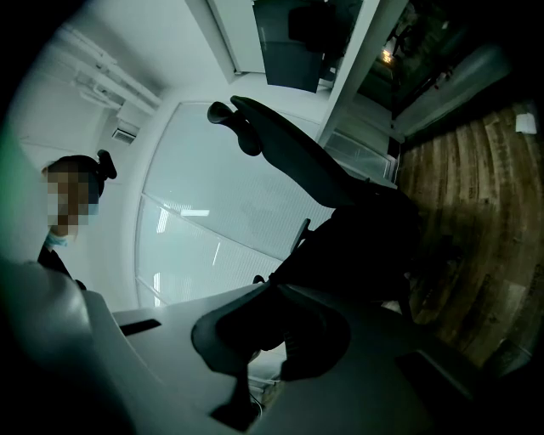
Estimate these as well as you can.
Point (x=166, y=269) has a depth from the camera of 118.7 cm.
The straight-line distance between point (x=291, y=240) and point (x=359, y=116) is 131.8 cm.
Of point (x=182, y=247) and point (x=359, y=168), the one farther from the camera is point (x=182, y=247).
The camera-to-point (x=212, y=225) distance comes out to 109.8 cm.
